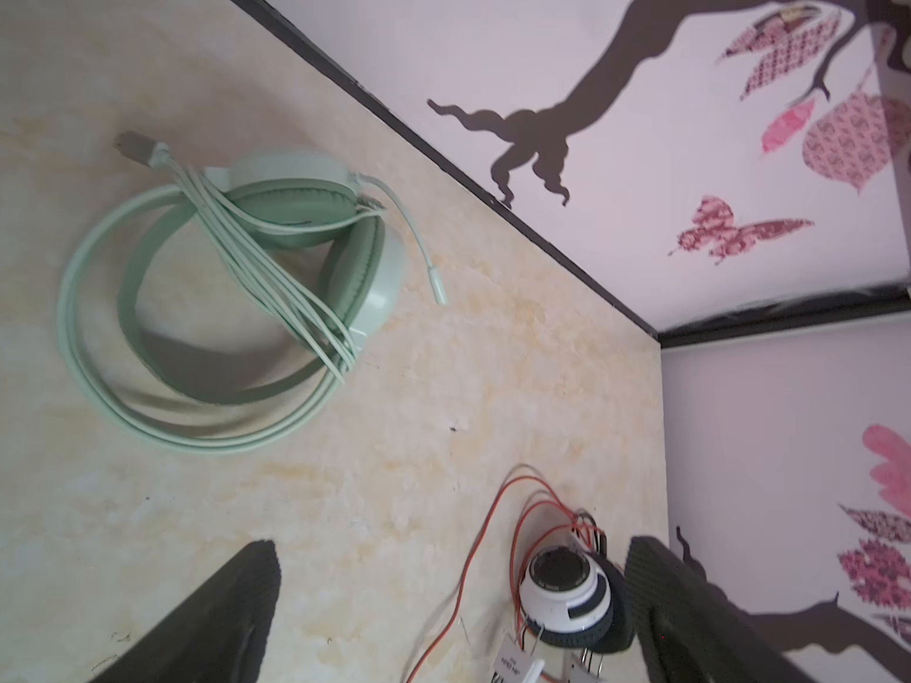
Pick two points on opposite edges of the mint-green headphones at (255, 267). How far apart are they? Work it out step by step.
Actual size ≈ 19.6 cm
Edge pixels: (236, 451), (267, 154)
Size in the image = √((267 - 236)² + (451 - 154)²) = 299 px
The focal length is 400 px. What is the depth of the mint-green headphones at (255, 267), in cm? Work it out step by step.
Distance from the camera = focal length × actual size / size in the image = 400 × 19.6 / 299 = 26.2 cm
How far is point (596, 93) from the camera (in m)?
0.446
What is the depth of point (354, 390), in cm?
37.1
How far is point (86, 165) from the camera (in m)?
0.267
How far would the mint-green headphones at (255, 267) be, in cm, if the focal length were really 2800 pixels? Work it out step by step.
Distance from the camera = focal length × actual size / size in the image = 2800 × 19.6 / 299 = 183.5 cm
